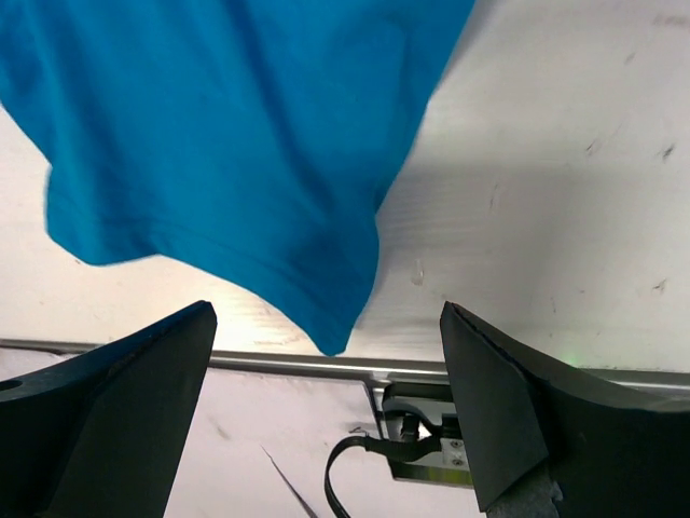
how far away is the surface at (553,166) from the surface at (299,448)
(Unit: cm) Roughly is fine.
around 25 cm
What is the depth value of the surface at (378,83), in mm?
around 134 mm
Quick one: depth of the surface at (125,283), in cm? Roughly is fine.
around 23 cm
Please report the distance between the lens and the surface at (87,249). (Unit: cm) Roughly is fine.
around 21 cm
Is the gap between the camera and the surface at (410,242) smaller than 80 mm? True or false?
false
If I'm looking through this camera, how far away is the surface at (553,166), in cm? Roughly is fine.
around 14 cm
